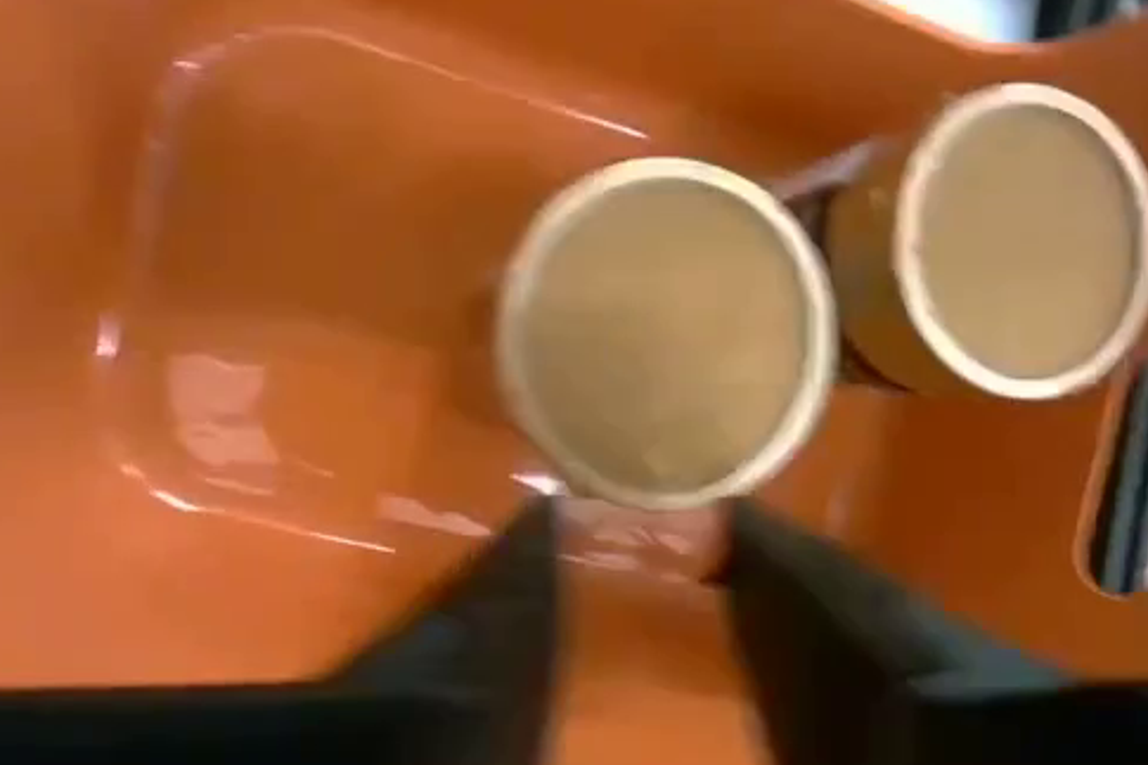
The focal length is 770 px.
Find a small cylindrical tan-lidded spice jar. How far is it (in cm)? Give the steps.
Pixel: (983, 216)
Opposite edges: (935, 114), (1046, 396)
Size in the image = √((1046 − 935)² + (396 − 114)²) = 303 px
True size ≈ 5.7 cm
Depth = focal length × true size ÷ size in the image = 770 × 5.7 ÷ 303 = 14.5 cm
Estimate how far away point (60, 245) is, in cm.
18.2
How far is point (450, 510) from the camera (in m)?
0.231
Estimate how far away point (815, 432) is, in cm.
25.1
